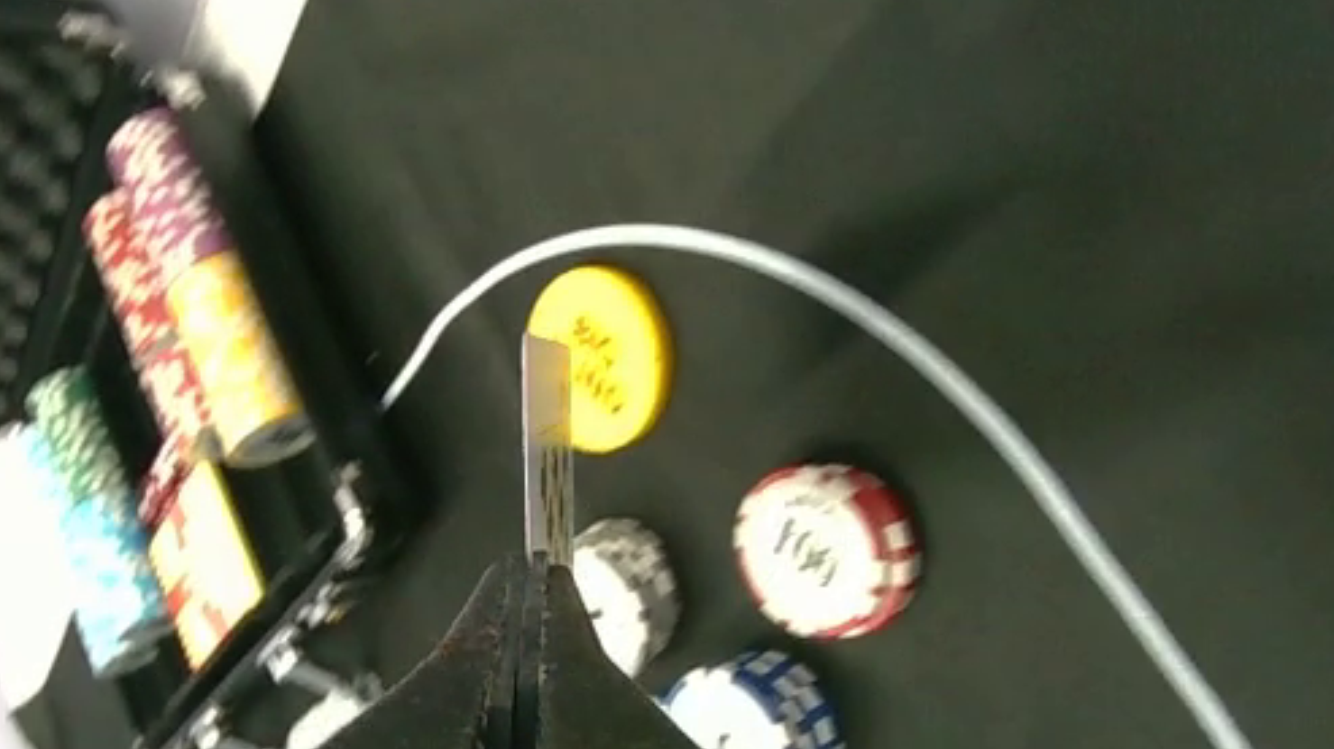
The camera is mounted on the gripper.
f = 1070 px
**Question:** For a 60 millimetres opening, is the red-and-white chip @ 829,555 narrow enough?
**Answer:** Yes

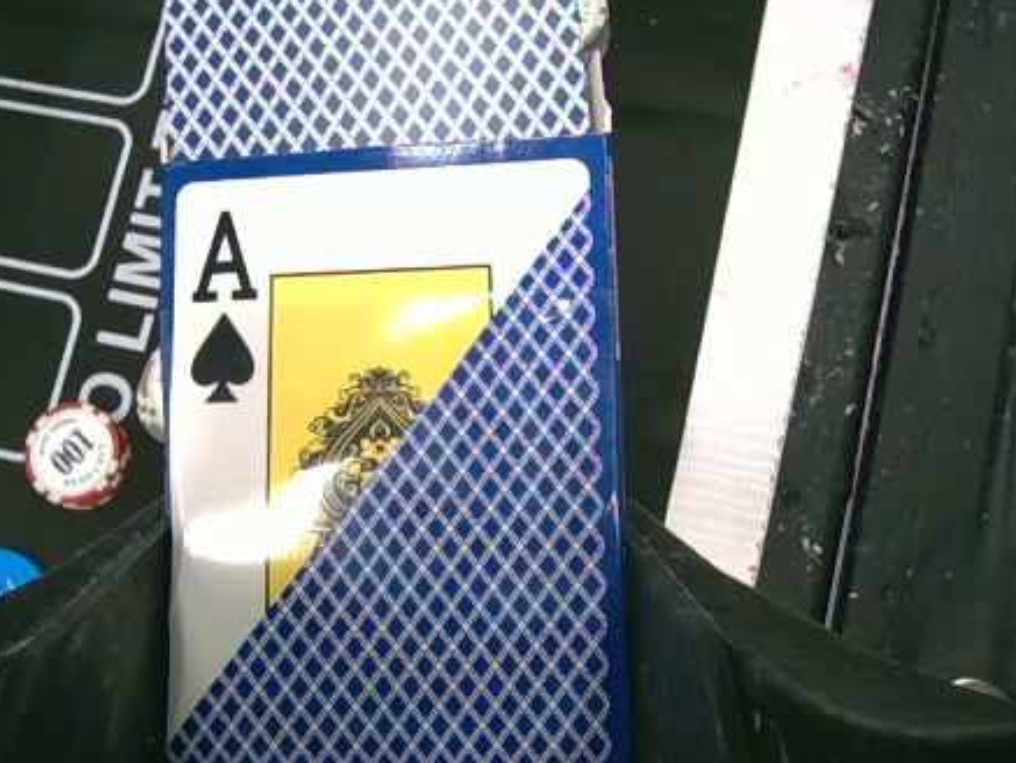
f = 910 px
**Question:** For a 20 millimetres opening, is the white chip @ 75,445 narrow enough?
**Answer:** No

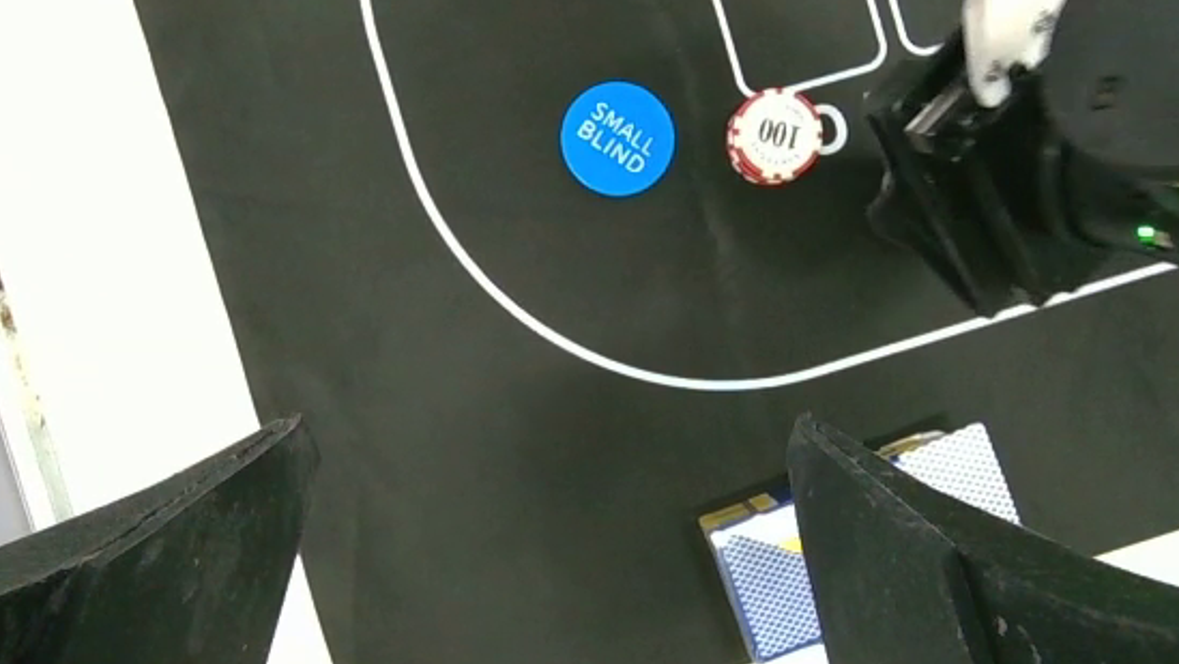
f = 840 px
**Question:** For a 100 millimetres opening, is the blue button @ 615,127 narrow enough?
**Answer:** Yes

